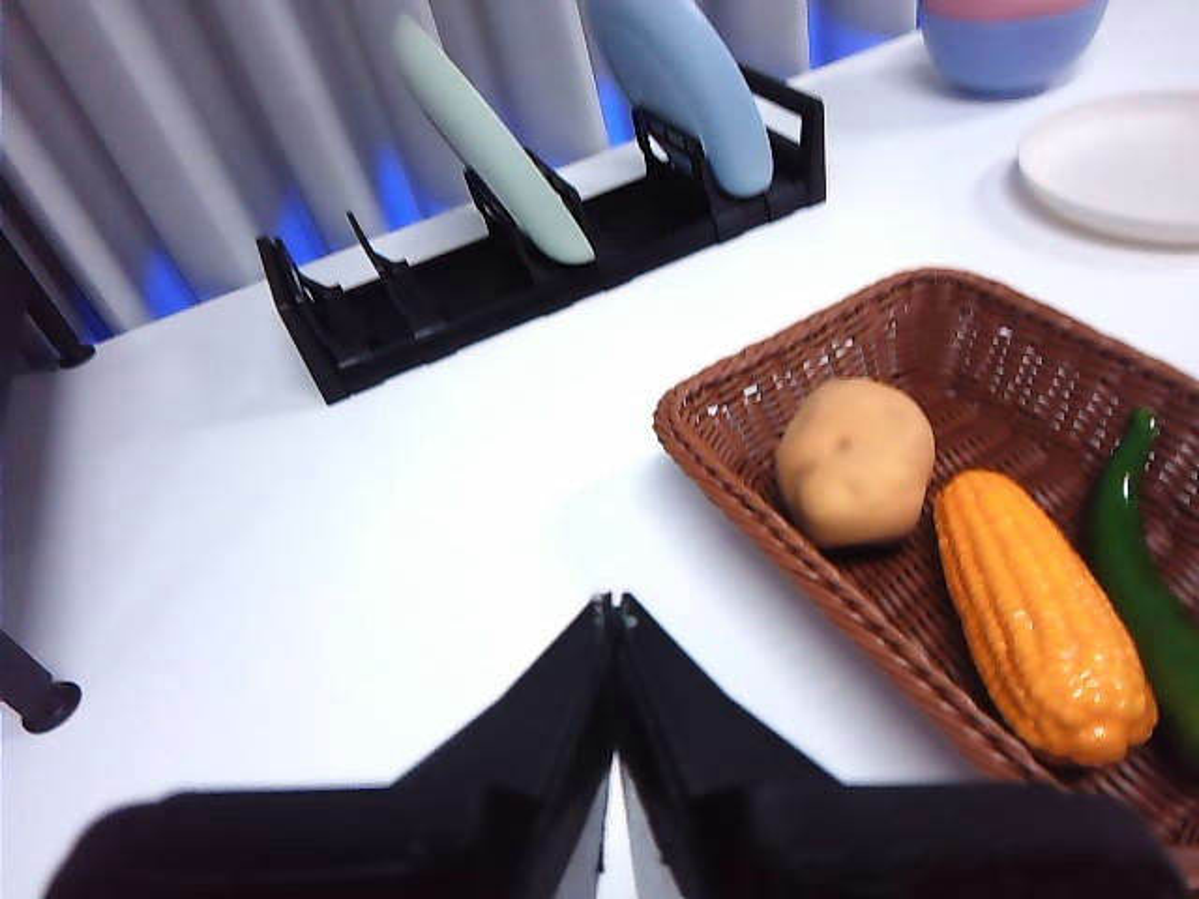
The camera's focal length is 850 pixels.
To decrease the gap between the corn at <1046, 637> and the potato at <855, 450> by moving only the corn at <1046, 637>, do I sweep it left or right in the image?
left
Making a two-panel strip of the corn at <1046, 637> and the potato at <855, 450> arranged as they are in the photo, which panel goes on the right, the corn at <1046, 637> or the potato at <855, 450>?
the corn
